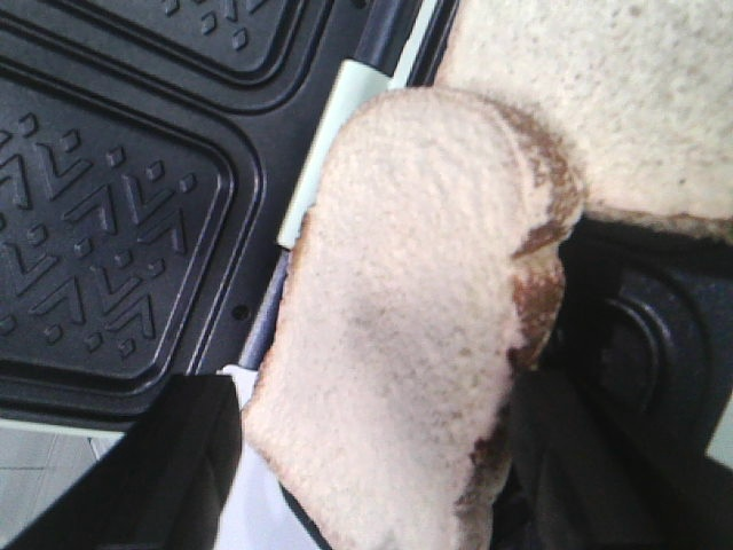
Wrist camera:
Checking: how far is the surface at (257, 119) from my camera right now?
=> roughly 20.9 cm
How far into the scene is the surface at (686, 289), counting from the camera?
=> roughly 12.2 cm
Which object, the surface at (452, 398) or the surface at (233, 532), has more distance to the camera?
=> the surface at (233, 532)
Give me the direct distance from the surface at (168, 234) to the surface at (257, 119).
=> roughly 5.3 cm
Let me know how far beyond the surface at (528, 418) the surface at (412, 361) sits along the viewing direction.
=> roughly 4.0 cm
